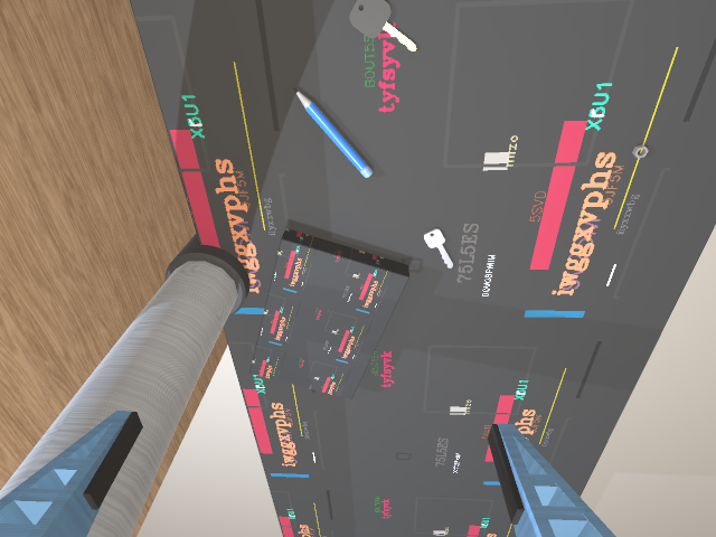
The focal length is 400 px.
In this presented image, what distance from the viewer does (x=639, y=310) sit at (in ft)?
1.472

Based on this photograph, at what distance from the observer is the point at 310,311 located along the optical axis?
1.464 ft

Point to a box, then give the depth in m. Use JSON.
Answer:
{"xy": [324, 313], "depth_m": 0.447}

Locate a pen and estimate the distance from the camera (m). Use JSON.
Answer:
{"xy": [335, 135], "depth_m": 0.355}

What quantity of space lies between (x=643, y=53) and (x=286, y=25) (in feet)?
0.930

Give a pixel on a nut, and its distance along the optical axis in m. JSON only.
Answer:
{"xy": [642, 153], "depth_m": 0.354}

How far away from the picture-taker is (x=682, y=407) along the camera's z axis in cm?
161.0

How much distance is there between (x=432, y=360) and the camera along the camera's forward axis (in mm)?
510

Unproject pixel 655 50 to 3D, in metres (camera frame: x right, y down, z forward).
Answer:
(0.234, -0.171, 0.314)

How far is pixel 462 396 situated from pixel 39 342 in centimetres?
66.6

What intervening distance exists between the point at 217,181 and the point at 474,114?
0.250 metres

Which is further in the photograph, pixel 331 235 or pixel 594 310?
pixel 594 310

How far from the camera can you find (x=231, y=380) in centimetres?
168.6

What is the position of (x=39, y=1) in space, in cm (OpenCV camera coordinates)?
(-51.3, -43.0, 64.3)

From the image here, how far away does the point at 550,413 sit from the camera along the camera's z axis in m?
0.551

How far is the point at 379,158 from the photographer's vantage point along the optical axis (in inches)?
14.69

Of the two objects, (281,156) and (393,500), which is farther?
(393,500)

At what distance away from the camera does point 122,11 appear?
2.771 ft

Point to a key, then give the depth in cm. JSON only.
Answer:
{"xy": [376, 20], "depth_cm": 31.2}

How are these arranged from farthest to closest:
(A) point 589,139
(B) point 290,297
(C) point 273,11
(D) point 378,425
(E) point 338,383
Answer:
(D) point 378,425
(E) point 338,383
(B) point 290,297
(A) point 589,139
(C) point 273,11

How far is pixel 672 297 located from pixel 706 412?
1.682 meters
